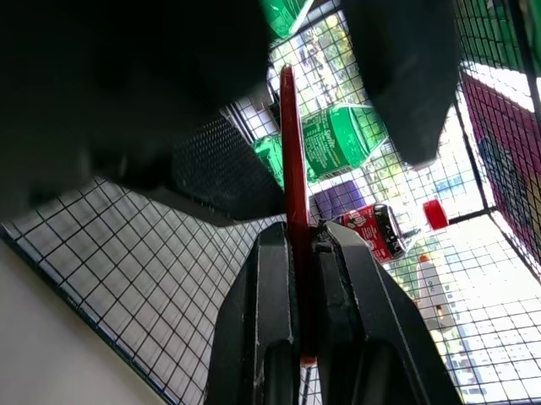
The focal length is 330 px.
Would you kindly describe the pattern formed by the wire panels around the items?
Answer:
The wires cross each other to form a grid of small squares.
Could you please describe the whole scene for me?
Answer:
A dark gripper is holding a long, thin reddish stick upright in front of a container or enclosure made of black wire mesh. Green bottles and a bottle of dark liquid are visible near the mesh, with bright light coming through from behind. A plain pale surface shows at the lower left.
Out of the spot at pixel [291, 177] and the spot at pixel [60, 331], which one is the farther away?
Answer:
the spot at pixel [60, 331]
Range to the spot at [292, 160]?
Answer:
about 9.2 cm
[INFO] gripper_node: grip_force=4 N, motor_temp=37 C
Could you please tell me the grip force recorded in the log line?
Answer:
The recorded grip force is 4 N.
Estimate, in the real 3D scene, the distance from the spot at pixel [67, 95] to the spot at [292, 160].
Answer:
about 5.8 cm
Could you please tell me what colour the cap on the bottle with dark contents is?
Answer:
The cap is red.
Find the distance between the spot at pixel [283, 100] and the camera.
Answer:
about 10.7 cm
